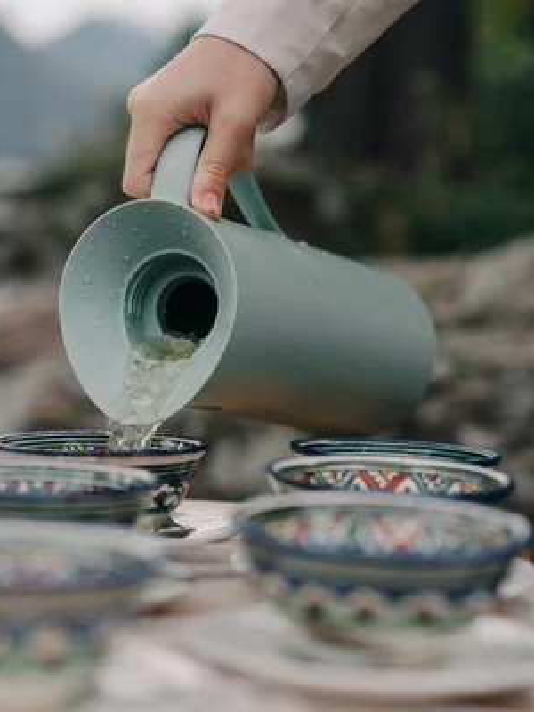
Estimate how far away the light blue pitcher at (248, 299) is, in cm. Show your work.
Edge pixels: (58, 310), (428, 310)
Actual size: about 33.8 cm
Apparent size = 428 - 58 = 370 px
Focal length: about 1250 px
Depth = focal length * actual size / apparent size = 1250 * 33.8 / 370 = 114.2 cm
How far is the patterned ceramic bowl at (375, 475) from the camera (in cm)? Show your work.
Edge pixels: (266, 469), (514, 483)
Actual size: about 18.8 cm
Apparent size = sqrt((514 - 266)^2 + (483 - 469)^2) = 248 px
Depth = focal length * actual size / apparent size = 1250 * 18.8 / 248 = 94.8 cm
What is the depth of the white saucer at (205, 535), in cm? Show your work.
Edge pixels: (165, 540), (236, 540)
Actual size: about 6.0 cm
Apparent size = 236 - 165 = 71 px
Depth = focal length * actual size / apparent size = 1250 * 6.0 / 71 = 105.6 cm
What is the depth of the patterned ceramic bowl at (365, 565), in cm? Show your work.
Edge pixels: (234, 521), (530, 537)
Actual size: about 15.8 cm
Apparent size = sqrt((530 - 234)^2 + (537 - 521)^2) = 296 px
Depth = focal length * actual size / apparent size = 1250 * 15.8 / 296 = 66.7 cm
